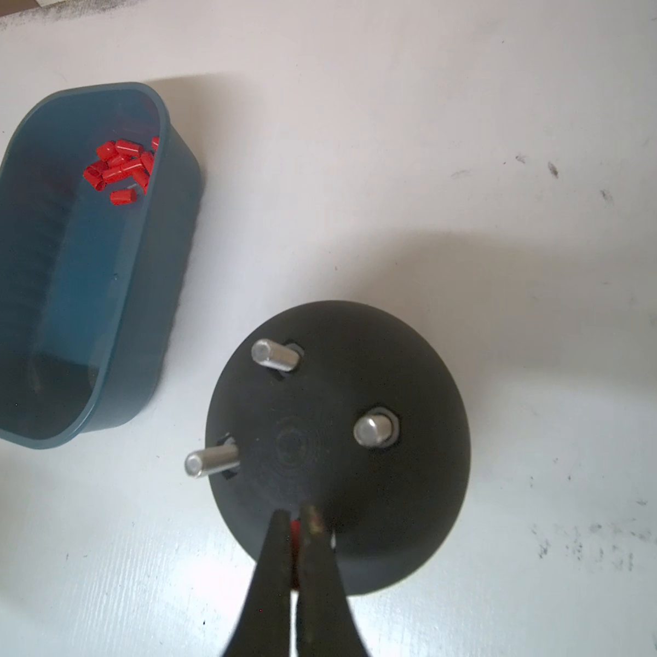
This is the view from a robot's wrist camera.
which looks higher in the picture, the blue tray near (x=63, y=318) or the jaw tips In the picture, the blue tray near (x=63, y=318) appears higher than the jaw tips.
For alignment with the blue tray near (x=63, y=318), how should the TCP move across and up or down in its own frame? Move the gripper 8.2 inches left and 2.3 inches down.
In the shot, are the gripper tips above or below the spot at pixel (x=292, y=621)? In the shot, the gripper tips are above the spot at pixel (x=292, y=621).
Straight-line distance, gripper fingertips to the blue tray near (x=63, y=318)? Distance is 12.7 inches.
